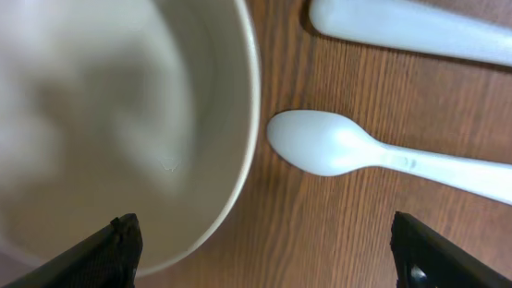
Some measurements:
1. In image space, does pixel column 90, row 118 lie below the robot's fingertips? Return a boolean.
false
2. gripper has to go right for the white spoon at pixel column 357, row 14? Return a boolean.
true
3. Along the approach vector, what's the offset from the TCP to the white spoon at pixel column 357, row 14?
6.4 cm
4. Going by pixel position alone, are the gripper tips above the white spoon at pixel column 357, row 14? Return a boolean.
false
